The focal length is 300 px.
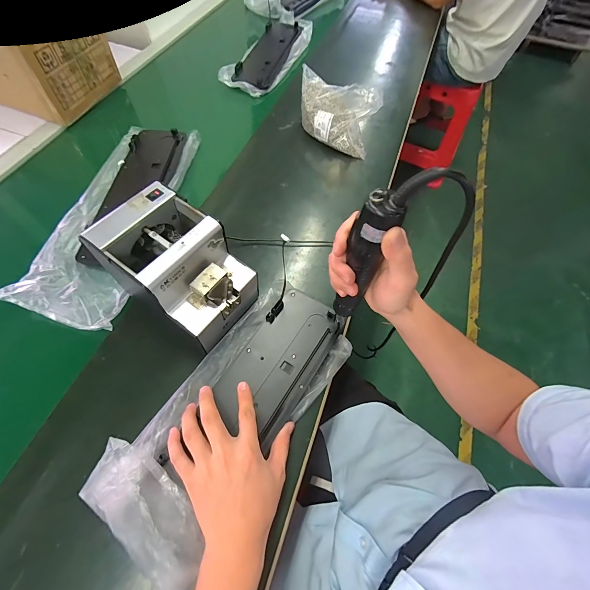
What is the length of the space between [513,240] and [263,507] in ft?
5.065

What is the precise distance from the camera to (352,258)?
0.332m

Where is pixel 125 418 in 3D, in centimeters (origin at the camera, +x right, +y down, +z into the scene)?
(-23.7, 17.3, 42.4)

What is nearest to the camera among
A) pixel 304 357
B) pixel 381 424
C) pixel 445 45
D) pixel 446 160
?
pixel 304 357

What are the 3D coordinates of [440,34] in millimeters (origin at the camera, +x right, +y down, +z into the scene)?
(573, -1027, 1194)

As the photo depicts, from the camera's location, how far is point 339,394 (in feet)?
2.016

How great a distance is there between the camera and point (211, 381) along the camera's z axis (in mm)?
441

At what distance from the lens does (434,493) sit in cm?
41.9

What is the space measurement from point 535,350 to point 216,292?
4.722ft

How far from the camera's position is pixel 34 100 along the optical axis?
64.9cm

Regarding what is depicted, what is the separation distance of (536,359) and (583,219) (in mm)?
786

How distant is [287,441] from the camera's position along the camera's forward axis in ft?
1.286

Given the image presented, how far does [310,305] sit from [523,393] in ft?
0.989

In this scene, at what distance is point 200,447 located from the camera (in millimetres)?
356

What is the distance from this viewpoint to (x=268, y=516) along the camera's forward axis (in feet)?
1.098

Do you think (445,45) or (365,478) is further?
(445,45)

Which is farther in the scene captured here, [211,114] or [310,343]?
[211,114]

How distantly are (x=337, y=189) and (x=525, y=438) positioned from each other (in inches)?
21.30

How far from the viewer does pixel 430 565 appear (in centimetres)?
27.7

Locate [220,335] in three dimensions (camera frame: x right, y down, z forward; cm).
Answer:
(-11.0, 5.9, 44.8)

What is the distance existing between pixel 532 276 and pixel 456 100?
83.7 cm

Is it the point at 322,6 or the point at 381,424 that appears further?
the point at 322,6

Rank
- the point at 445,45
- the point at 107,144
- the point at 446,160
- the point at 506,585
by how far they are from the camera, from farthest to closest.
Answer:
the point at 446,160 > the point at 445,45 > the point at 107,144 > the point at 506,585
